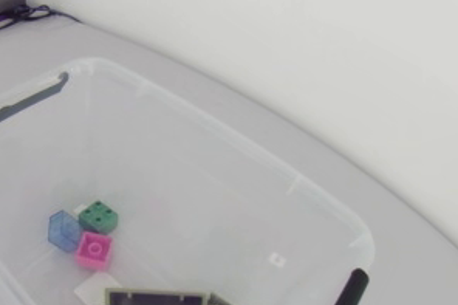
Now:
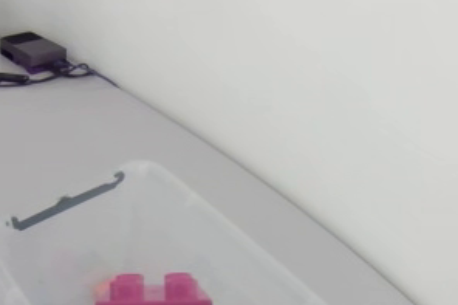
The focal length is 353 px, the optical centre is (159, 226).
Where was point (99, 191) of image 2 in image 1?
[43, 95]
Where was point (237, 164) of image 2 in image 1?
[211, 79]
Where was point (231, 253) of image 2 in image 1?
[195, 138]
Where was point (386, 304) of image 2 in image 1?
[388, 213]
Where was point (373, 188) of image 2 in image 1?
[359, 87]
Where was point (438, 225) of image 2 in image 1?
[435, 123]
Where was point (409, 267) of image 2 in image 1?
[408, 172]
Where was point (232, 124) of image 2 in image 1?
[201, 38]
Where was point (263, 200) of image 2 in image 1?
[242, 111]
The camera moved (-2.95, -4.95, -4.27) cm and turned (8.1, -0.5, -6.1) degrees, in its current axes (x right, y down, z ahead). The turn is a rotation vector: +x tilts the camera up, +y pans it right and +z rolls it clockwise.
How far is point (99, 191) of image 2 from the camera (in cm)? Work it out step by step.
Same point in image 1: (43, 95)
Lens distortion: too large to triangulate
Estimated depth ≈ 33.1 cm
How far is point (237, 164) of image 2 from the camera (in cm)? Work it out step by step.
Same point in image 1: (211, 79)
Lens distortion: too large to triangulate
Estimated depth ≈ 68.9 cm
